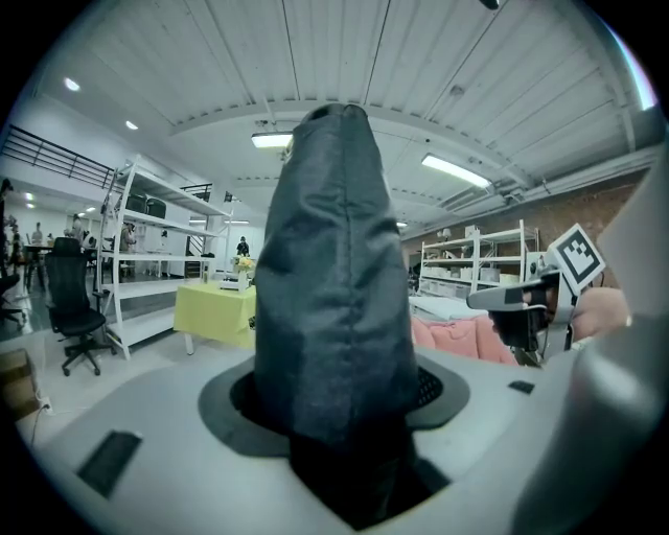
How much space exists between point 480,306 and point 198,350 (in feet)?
7.256

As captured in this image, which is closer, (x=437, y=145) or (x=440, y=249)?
(x=437, y=145)

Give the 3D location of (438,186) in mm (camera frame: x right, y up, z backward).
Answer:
(2086, 1642, -2685)

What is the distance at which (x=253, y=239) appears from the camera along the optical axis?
5144 mm

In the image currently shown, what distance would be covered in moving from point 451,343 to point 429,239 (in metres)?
4.611

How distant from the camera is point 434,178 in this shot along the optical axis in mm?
2439

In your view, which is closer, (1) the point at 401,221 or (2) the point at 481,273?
(2) the point at 481,273

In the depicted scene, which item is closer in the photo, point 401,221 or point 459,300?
point 459,300

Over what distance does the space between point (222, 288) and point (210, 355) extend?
77.4 cm

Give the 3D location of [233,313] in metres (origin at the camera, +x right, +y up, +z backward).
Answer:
(-0.807, -0.373, -1.089)

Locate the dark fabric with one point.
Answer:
(336,282)

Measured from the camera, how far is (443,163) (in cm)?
153.4

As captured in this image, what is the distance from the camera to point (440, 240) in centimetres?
375.3

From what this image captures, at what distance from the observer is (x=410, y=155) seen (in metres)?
1.980

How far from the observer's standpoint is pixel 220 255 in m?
4.830

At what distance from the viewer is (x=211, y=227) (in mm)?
2515

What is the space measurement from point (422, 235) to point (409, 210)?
107.9 centimetres

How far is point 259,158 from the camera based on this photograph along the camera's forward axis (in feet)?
7.556
